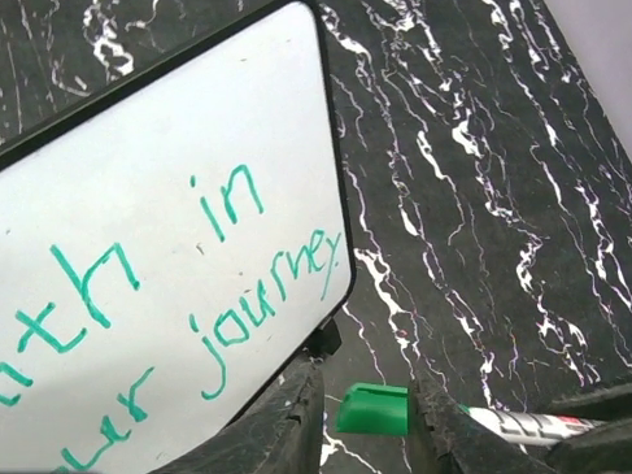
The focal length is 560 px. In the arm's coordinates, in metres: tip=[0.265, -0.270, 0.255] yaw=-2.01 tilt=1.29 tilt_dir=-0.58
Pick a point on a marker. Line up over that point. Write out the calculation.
Marker: pixel (375, 404)
Going straight down, the gripper lands at: (344, 389)
Error right in the image: about 0.008 m
Error up in the image: about -0.004 m
Image right, in the arm's axes = (cos(yaw), sin(yaw)) = (cos(-2.01), sin(-2.01)) = (-0.425, -0.905)
Image up, in the arm's axes = (-sin(yaw), cos(yaw)) = (0.905, -0.425)
Move = error right * image right + error up * image up = 0.008 * (-0.425, -0.905) + (-0.004) * (0.905, -0.425) = (-0.007, -0.006) m
Goal = tip + move = (0.265, -0.270) + (-0.007, -0.006) = (0.258, -0.276) m
Distance to move = sqrt((-0.007)^2 + (-0.006)^2) = 0.009 m
Lined up already (within 0.02 m)? 0.009 < 0.02, so yes
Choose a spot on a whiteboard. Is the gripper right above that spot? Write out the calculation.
Whiteboard: pixel (73, 317)
Going straight down, the gripper lands at: (344, 389)
Error right in the image: about -0.077 m
Error up in the image: about 0.042 m
Image right, in the arm's axes = (cos(yaw), sin(yaw)) = (cos(-2.01), sin(-2.01)) = (-0.425, -0.905)
Image up, in the arm's axes = (-sin(yaw), cos(yaw)) = (0.905, -0.425)
Move = error right * image right + error up * image up = -0.077 * (-0.425, -0.905) + 0.042 * (0.905, -0.425) = (0.071, 0.052) m
Goal = tip + move = (0.265, -0.270) + (0.071, 0.052) = (0.336, -0.218) m
Distance to move = sqrt(0.071^2 + 0.052^2) = 0.088 m
Lined up (within 0.02 m)? 0.088 >= 0.02, so no
